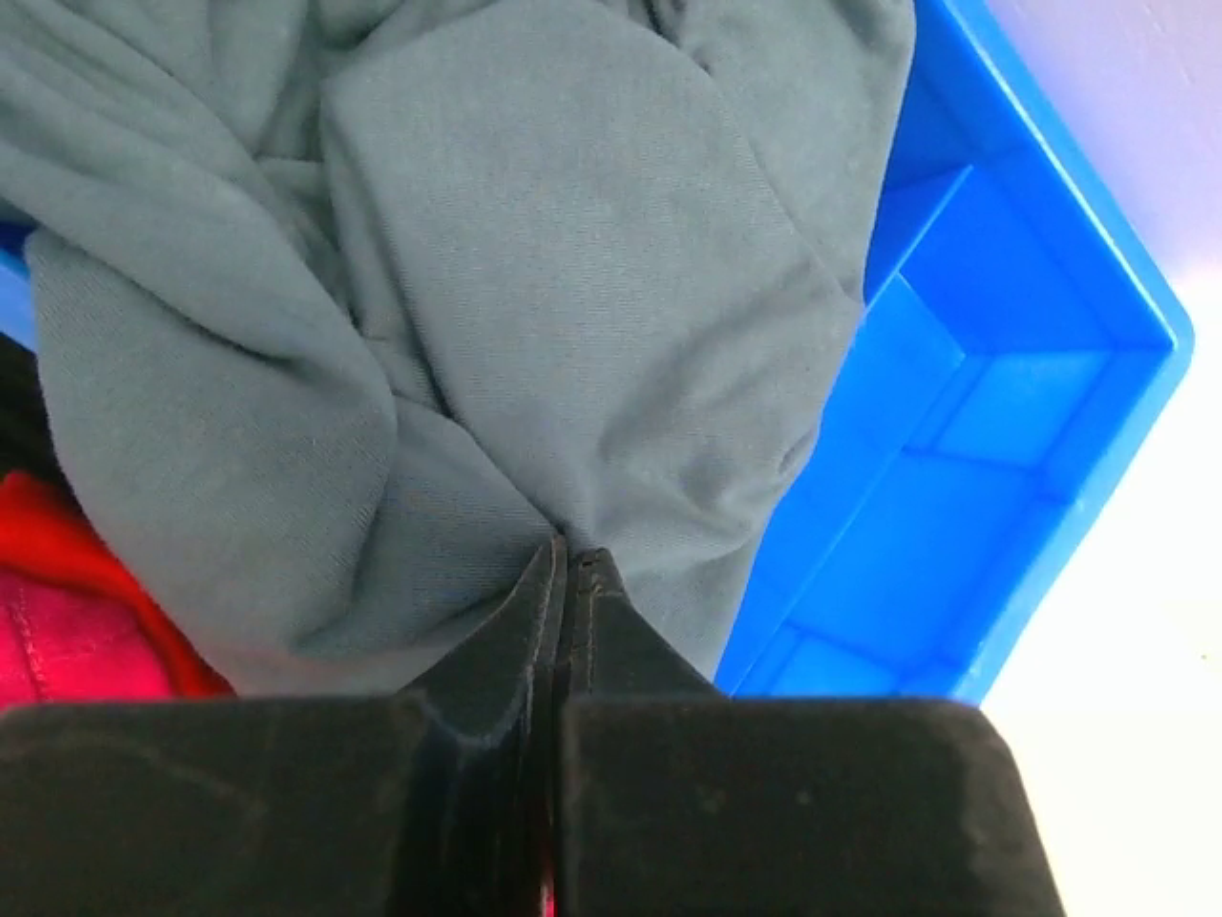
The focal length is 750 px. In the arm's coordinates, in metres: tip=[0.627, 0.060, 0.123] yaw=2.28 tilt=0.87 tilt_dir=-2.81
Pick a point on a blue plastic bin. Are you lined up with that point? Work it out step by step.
Blue plastic bin: at (993, 440)
Where the gripper would land if lowered straight down: (584, 561)
Gap right in the image ~ 0.169 m
Gap up in the image ~ 0.019 m
Image right, in the arm's axes = (cos(yaw), sin(yaw)) = (cos(2.28), sin(2.28)) = (-0.651, 0.759)
Image up, in the arm's axes = (-sin(yaw), cos(yaw)) = (-0.759, -0.651)
Move = gap right * image right + gap up * image up = 0.169 * (-0.651, 0.759) + 0.019 * (-0.759, -0.651) = (-0.124, 0.116) m
Target = tip + move = (0.627, 0.060) + (-0.124, 0.116) = (0.503, 0.176) m
Length of the move = sqrt((-0.124)**2 + 0.116**2) = 0.170 m
Lined up (within 0.02 m)? 0.170 >= 0.02, so no
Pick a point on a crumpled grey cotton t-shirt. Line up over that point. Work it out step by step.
Crumpled grey cotton t-shirt: at (516, 287)
Where the gripper would land if lowered straight down: (584, 561)
Gap right in the image ~ -0.011 m
Gap up in the image ~ 0.054 m
Image right, in the arm's axes = (cos(yaw), sin(yaw)) = (cos(2.28), sin(2.28)) = (-0.651, 0.759)
Image up, in the arm's axes = (-sin(yaw), cos(yaw)) = (-0.759, -0.651)
Move = gap right * image right + gap up * image up = -0.011 * (-0.651, 0.759) + 0.054 * (-0.759, -0.651) = (-0.034, -0.044) m
Target = tip + move = (0.627, 0.060) + (-0.034, -0.044) = (0.593, 0.016) m
Length of the move = sqrt((-0.034)**2 + (-0.044)**2) = 0.056 m
Lined up before moving (within 0.02 m)? 0.056 >= 0.02, so no
